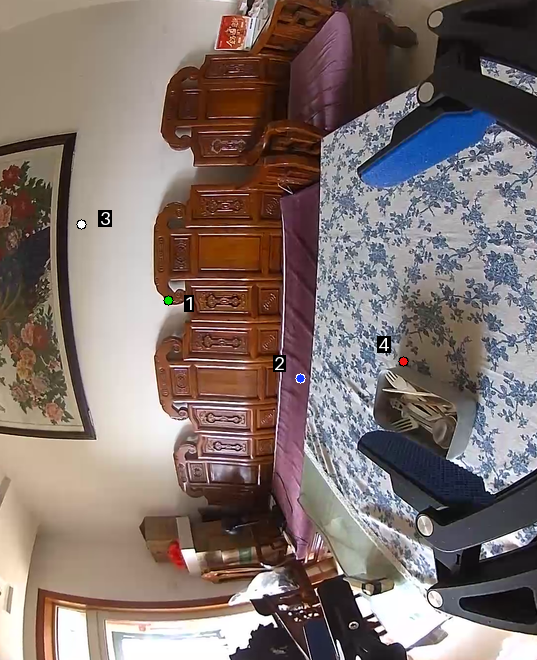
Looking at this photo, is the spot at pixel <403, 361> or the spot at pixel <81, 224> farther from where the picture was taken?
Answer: spot at pixel <81, 224>
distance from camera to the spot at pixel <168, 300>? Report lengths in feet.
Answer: 4.9
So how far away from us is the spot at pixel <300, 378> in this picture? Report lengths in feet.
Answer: 4.4
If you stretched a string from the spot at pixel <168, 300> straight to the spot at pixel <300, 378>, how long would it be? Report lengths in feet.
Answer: 2.5
